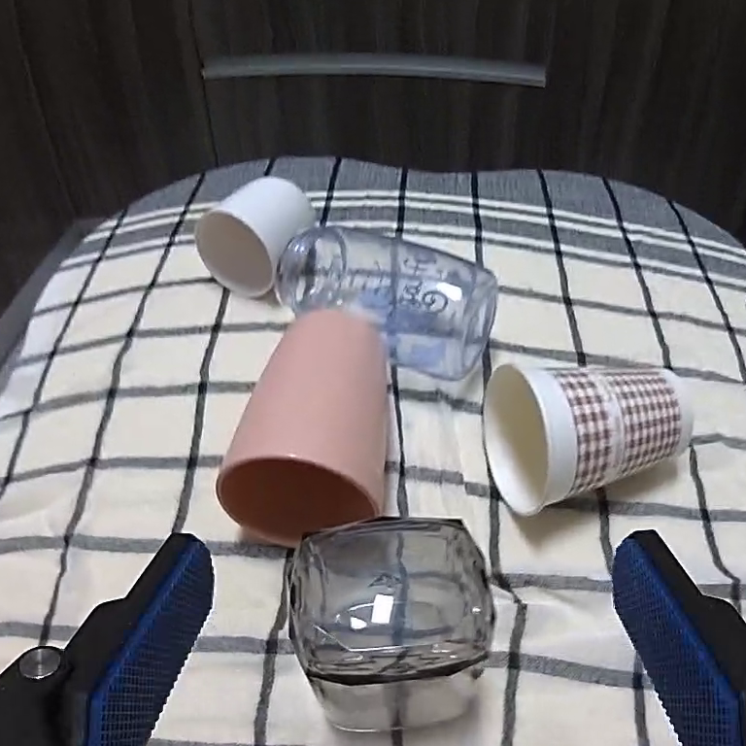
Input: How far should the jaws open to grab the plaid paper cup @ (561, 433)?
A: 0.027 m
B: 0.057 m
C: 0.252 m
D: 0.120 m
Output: B
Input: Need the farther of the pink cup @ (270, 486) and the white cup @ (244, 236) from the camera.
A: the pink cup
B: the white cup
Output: B
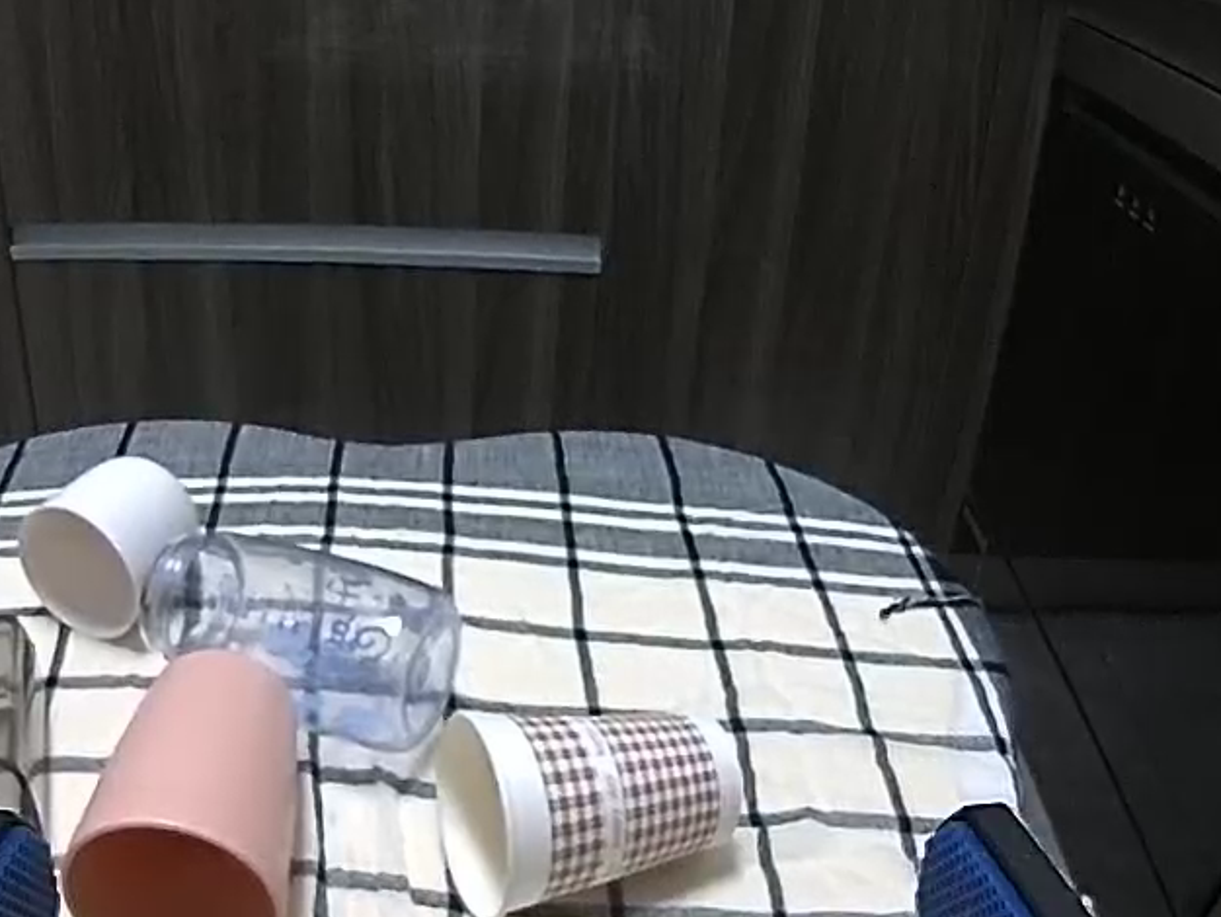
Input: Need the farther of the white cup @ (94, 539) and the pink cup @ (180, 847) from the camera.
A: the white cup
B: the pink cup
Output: A
